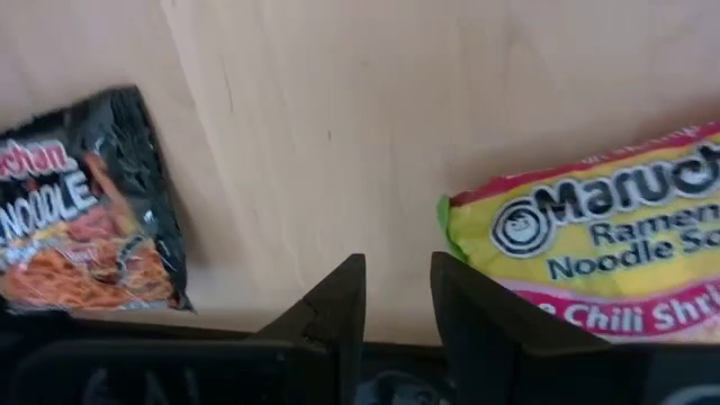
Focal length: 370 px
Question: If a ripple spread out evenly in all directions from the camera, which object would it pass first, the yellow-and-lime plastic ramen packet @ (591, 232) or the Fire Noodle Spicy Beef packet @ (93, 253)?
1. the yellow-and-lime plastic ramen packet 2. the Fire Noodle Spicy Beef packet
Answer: 1. the yellow-and-lime plastic ramen packet

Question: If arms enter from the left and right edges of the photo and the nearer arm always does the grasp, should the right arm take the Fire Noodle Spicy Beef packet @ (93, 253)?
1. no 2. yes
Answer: 1. no

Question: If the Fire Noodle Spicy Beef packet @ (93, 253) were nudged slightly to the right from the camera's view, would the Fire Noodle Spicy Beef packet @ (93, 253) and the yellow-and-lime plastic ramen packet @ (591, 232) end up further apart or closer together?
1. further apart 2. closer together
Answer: 2. closer together

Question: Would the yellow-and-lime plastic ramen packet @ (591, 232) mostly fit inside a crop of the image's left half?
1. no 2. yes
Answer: 1. no

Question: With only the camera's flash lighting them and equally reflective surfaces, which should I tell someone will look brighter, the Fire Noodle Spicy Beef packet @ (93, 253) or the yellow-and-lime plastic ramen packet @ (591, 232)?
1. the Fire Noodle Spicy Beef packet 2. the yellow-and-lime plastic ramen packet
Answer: 2. the yellow-and-lime plastic ramen packet

